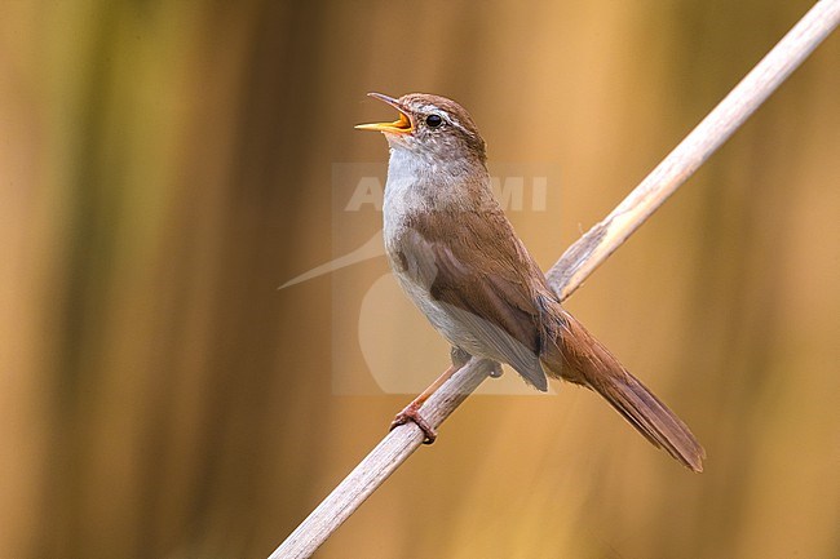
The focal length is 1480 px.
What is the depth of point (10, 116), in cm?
39.8
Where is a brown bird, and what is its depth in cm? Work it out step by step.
Pixel: (491, 271)
Edges: (372, 93), (695, 470)
Span in the image = √((695 − 372)² + (470 − 93)²) = 496 px
Real span ≈ 13.8 cm
Distance from the camera = focal length × real span / span in the image = 1480 × 13.8 / 496 = 41.2 cm
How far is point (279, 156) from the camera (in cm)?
40.5
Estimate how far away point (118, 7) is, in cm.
39.4
